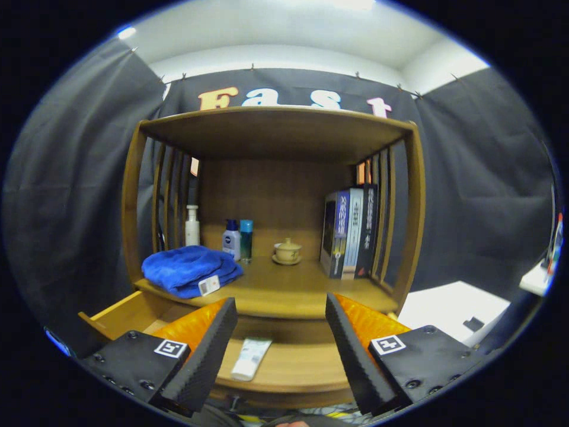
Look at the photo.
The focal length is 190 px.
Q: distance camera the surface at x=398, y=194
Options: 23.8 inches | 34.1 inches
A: 34.1 inches
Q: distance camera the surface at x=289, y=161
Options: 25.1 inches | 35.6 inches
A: 25.1 inches
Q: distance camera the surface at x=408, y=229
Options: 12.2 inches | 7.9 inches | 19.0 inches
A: 12.2 inches
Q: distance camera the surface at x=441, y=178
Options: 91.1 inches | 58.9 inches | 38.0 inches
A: 38.0 inches
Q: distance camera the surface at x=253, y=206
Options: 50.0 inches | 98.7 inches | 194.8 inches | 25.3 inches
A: 25.3 inches
